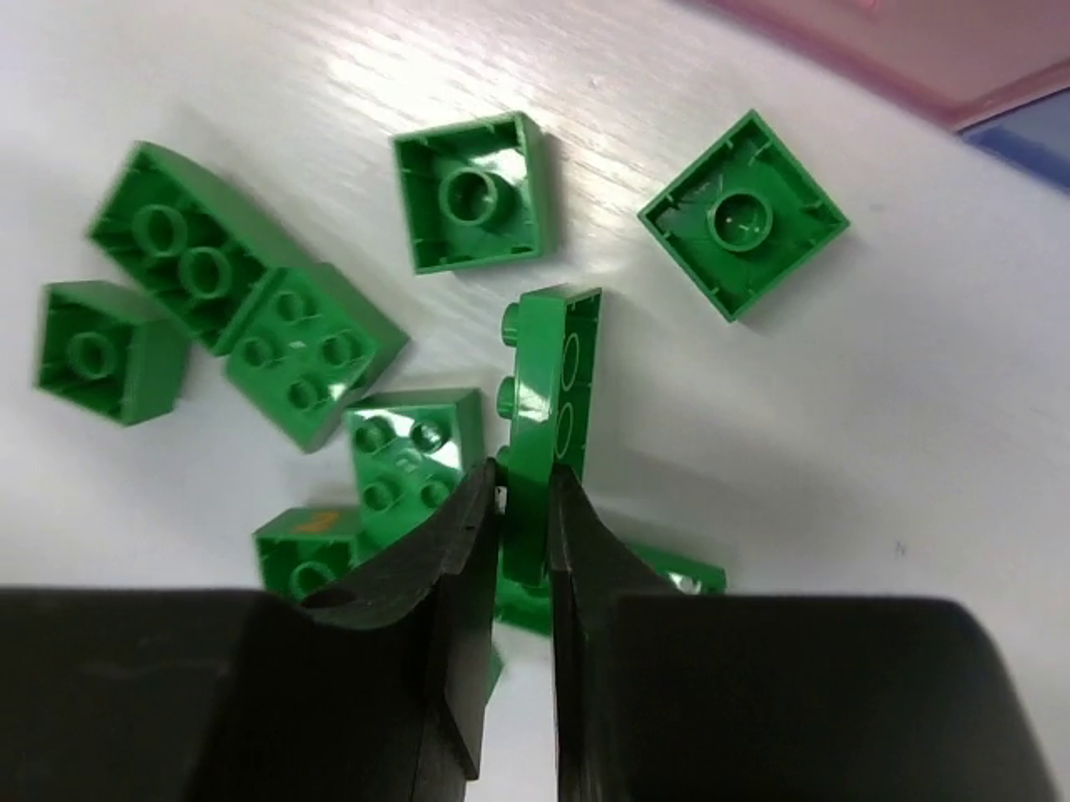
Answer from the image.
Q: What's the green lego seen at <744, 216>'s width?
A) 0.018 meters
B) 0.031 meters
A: B) 0.031 meters
